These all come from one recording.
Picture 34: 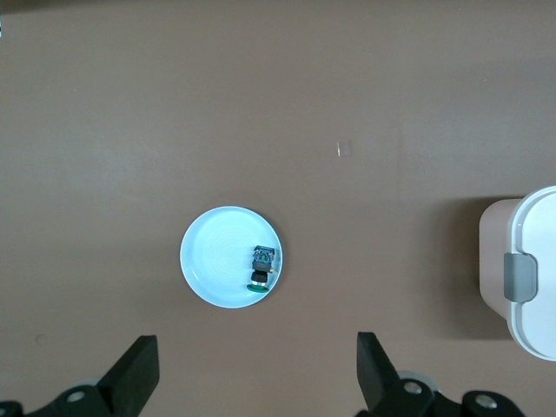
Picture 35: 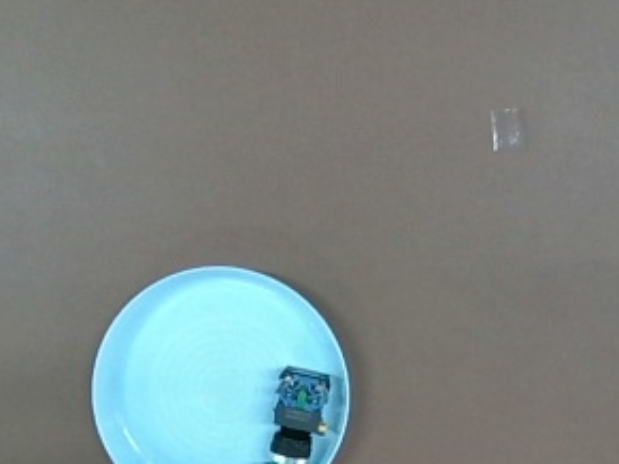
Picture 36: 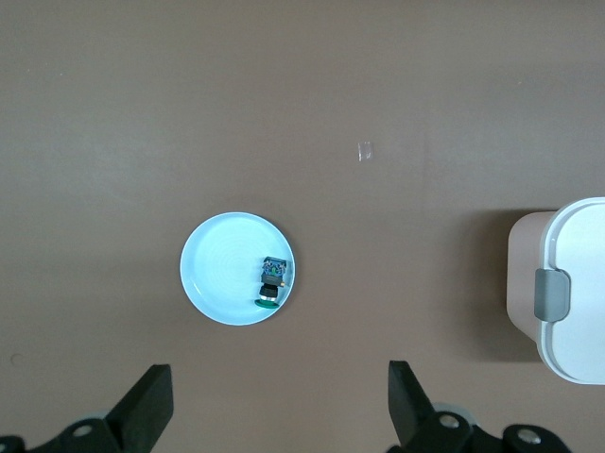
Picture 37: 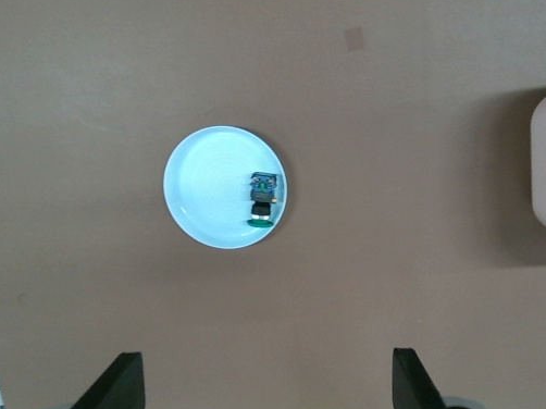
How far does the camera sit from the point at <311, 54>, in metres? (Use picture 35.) It's 0.594 m away.
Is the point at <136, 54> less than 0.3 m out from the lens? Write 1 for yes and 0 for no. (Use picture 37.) 0
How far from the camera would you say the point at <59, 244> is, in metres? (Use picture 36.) The camera is 0.602 m from the point at <59, 244>.
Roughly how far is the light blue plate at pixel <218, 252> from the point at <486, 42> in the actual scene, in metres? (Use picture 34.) About 0.584 m apart.
